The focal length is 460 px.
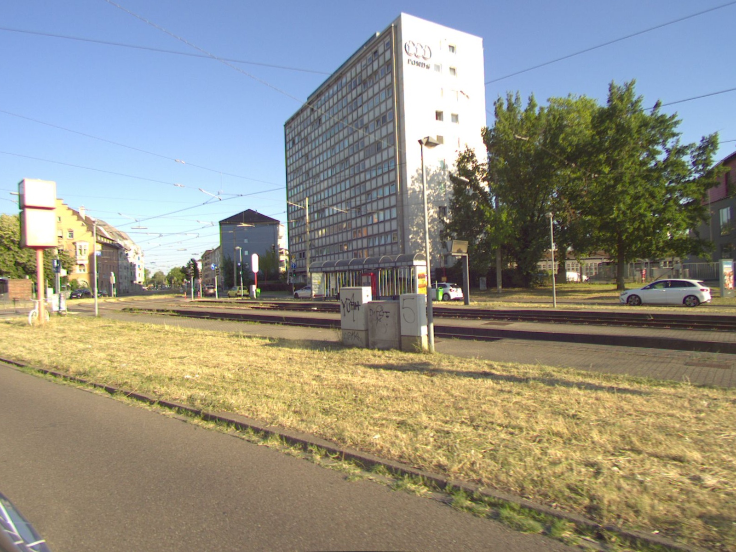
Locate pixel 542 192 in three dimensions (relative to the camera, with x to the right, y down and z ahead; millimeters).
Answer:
(13948, -6541, 36850)

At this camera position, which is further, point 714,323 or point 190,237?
point 190,237

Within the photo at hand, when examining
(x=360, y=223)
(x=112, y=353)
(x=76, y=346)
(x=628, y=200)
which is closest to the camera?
(x=112, y=353)

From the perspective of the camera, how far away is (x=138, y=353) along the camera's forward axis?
33.6ft

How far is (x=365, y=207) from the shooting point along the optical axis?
61.7 metres

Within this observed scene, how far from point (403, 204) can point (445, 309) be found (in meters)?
32.6

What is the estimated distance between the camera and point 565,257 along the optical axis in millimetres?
41109

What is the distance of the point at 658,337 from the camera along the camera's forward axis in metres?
11.4

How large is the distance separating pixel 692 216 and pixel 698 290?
30.9ft

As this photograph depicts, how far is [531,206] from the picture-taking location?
41228 mm

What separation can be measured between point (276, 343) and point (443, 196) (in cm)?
4807

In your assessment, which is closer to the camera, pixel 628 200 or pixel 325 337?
pixel 325 337

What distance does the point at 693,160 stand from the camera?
3291 centimetres

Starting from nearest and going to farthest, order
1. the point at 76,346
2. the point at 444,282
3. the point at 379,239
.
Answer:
1. the point at 76,346
2. the point at 444,282
3. the point at 379,239

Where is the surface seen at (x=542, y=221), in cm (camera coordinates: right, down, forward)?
(1586, -485, 4201)

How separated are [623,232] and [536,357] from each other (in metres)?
30.8

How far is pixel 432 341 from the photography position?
9.53m

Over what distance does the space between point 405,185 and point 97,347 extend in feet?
152

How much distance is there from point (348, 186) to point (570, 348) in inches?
2240

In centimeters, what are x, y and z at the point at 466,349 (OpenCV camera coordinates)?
(220, 161, 1030)

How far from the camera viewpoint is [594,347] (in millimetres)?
11018

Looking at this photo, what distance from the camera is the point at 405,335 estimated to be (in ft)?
32.4

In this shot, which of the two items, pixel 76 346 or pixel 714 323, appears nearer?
pixel 76 346
